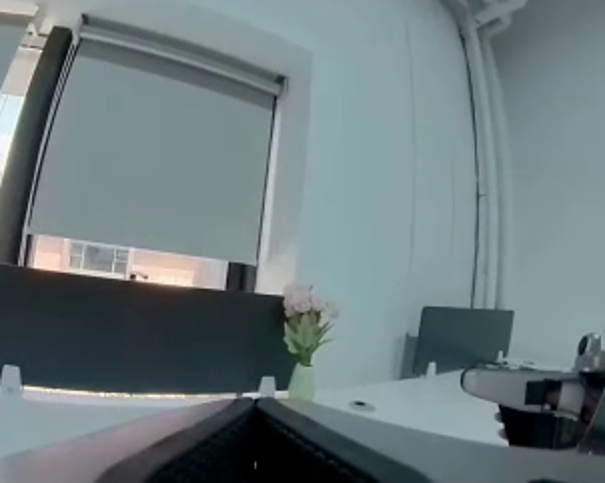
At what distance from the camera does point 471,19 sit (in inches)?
59.52

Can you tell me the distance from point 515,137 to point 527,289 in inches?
32.68

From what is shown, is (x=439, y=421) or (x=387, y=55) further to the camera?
(x=387, y=55)

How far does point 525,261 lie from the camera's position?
143.6 centimetres

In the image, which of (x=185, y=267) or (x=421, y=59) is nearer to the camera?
(x=185, y=267)

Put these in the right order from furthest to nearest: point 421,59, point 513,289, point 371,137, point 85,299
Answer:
1. point 513,289
2. point 421,59
3. point 371,137
4. point 85,299

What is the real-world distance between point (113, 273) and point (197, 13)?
81.1cm

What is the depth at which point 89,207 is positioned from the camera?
685mm

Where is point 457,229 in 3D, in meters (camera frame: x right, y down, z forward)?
(0.701, -0.057, 1.328)

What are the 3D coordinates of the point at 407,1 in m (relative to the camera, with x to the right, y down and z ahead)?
(0.563, -1.192, 1.292)

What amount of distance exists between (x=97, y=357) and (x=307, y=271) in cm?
55.8

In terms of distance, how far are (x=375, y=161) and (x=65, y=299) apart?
0.972 m

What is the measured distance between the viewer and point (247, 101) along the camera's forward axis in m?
0.975

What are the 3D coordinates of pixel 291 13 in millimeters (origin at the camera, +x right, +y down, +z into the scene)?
(-12, -750, 871)

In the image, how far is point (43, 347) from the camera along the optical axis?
0.414m

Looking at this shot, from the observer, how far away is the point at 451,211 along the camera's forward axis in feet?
4.275

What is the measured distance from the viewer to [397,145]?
110.1cm

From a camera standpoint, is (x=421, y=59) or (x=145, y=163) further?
(x=421, y=59)

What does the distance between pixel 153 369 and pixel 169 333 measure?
8.2 cm

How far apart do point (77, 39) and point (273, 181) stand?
77.0 centimetres

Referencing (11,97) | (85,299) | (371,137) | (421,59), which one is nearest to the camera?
(85,299)

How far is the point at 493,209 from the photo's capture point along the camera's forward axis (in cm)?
139.9

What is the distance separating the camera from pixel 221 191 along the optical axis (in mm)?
907
